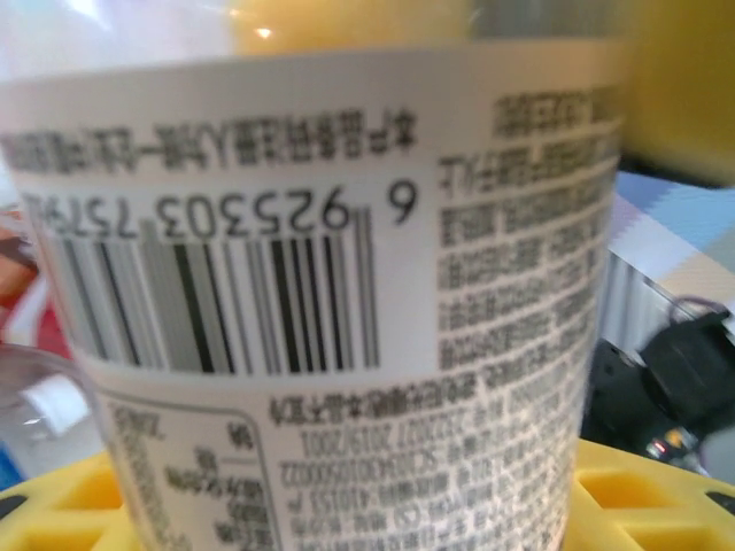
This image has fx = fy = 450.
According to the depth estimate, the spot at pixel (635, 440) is 17 inches from the camera.
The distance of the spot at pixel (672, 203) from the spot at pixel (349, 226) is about 28 inches.
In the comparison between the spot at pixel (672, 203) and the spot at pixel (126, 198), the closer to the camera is the spot at pixel (126, 198).
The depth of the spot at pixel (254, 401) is 2 inches.
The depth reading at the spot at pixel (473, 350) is 2 inches.
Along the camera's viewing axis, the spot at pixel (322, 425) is 2 inches out.
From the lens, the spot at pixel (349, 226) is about 2 inches away.
